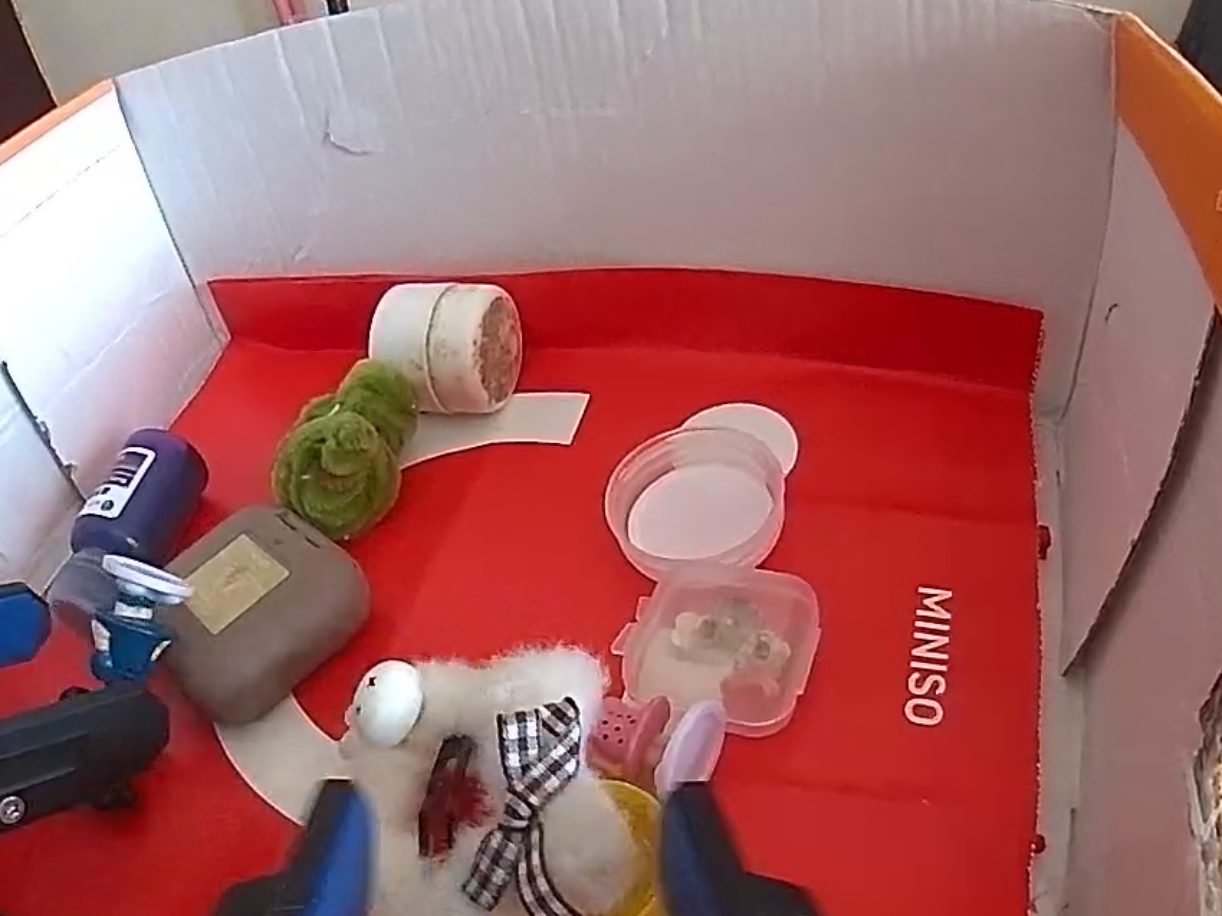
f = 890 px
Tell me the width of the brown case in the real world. 1.9 inches.
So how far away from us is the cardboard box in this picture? 6.4 inches.
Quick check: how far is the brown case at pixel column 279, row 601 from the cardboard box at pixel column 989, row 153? 7.4 inches.
